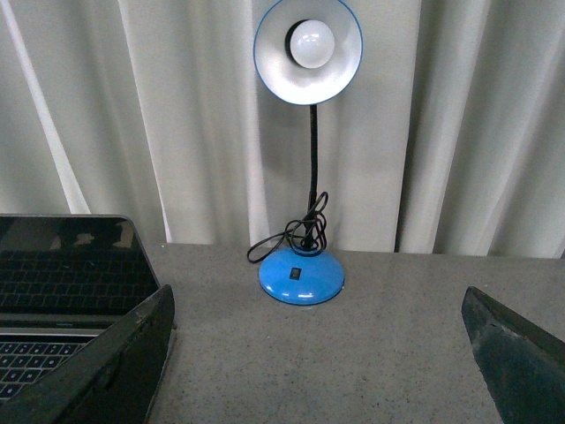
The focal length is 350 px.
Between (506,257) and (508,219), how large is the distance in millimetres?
69

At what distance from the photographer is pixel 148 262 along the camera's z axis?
0.384 metres

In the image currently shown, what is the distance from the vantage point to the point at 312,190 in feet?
1.748

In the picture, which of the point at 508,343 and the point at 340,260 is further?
the point at 340,260

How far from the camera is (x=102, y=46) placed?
530mm

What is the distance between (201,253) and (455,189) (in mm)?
456

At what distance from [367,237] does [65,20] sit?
0.569 m

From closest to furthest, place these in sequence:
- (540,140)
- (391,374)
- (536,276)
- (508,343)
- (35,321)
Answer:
1. (508,343)
2. (391,374)
3. (35,321)
4. (540,140)
5. (536,276)

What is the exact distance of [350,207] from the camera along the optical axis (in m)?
0.600

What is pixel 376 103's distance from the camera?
50.5cm

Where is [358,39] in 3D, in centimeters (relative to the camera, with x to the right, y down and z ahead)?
(7.7, -18.1, 35.7)

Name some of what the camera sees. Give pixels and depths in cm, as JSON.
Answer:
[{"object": "blue desk lamp", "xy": [302, 274], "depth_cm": 53.5}, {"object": "pale curtain", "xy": [194, 115], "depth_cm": 54.5}]

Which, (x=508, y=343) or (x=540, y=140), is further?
(x=540, y=140)

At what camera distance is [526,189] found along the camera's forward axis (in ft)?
1.912

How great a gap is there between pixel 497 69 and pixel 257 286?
474 millimetres

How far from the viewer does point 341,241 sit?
25.28 inches

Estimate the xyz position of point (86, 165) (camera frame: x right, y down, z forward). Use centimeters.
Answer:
(-32.9, -8.5, 58.4)

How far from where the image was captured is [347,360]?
432mm
